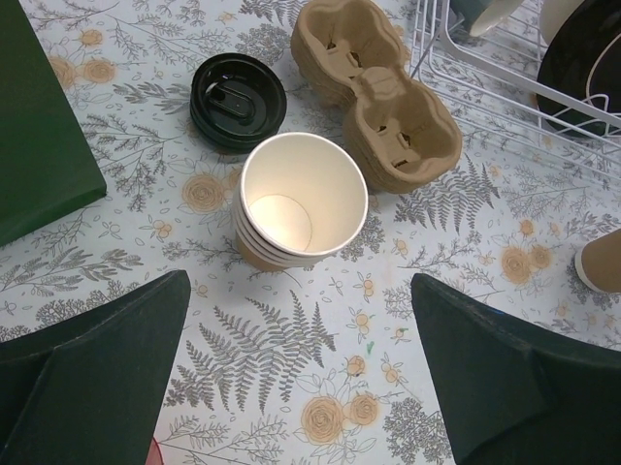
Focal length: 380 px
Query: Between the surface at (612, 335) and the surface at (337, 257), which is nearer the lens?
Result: the surface at (337, 257)
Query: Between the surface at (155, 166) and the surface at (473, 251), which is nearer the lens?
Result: the surface at (155, 166)
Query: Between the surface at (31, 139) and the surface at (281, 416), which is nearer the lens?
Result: the surface at (31, 139)
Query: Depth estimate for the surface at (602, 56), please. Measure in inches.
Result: about 16.6 in
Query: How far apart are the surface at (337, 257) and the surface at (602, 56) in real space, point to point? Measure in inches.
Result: about 14.8 in
